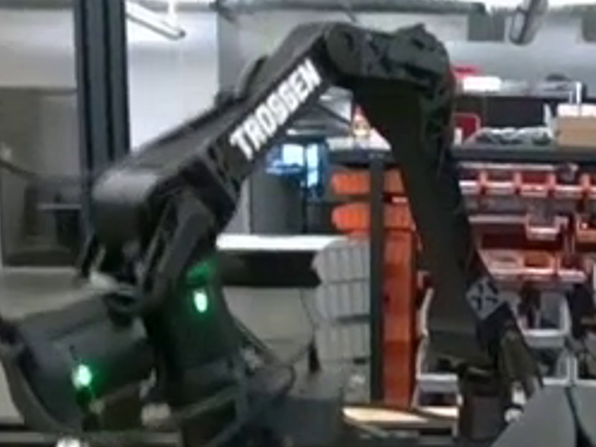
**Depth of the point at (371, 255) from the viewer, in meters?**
2.630m

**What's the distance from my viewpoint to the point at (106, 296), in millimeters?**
488mm

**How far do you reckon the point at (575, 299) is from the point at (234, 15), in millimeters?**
3210mm

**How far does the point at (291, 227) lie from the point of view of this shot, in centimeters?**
420.0cm

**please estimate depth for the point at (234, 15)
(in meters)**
4.821m

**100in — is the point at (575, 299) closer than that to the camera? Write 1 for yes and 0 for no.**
1

